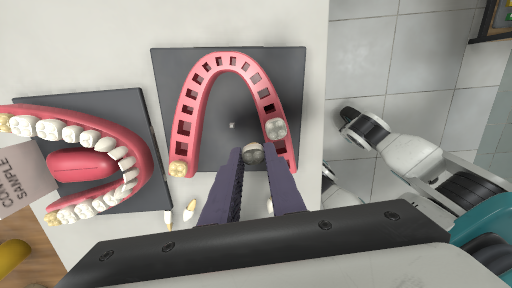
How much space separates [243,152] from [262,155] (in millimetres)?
20

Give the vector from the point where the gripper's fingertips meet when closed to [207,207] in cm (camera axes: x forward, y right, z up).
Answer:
(-10.1, -2.5, -2.4)

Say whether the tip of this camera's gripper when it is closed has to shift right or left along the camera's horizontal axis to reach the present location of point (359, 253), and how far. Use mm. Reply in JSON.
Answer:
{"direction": "right", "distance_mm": 34}

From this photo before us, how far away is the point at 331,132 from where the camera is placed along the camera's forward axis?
115.6 centimetres

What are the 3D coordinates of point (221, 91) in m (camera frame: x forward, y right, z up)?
(0.306, -0.057, 0.087)

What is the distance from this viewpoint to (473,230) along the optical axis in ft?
1.175

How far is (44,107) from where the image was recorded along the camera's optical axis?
302 millimetres

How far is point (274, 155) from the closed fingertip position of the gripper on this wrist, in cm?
4.8

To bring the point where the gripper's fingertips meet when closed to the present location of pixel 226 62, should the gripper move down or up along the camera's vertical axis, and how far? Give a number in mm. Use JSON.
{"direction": "up", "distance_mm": 127}

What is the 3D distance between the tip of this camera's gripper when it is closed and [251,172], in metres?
0.167

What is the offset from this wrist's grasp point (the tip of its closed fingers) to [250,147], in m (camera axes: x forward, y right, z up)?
(-0.013, -0.003, 0.008)

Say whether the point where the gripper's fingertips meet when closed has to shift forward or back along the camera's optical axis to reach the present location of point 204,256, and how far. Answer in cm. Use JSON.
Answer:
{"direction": "back", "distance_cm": 14.5}

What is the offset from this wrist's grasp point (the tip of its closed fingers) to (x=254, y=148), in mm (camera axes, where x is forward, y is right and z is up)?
(-15, 1, 7)

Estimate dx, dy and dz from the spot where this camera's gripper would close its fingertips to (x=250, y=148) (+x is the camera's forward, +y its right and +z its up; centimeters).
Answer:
(-1.4, -0.3, 0.7)

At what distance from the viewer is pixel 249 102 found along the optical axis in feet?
1.023

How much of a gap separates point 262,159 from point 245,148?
0.070 ft

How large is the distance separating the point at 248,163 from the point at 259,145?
0.074 ft

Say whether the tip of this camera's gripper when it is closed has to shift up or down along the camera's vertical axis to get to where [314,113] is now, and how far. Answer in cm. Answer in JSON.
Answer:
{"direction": "up", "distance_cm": 6.7}

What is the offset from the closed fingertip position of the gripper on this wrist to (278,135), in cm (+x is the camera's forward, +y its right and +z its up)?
(6.9, 3.6, 2.5)

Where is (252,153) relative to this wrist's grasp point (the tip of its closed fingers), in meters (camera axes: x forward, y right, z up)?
(-0.014, -0.001, 0.002)
